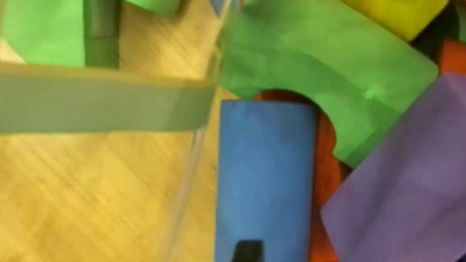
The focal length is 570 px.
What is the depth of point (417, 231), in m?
0.189
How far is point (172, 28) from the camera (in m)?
0.287
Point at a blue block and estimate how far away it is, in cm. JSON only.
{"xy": [265, 128], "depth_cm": 21.2}
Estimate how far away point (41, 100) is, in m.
0.117
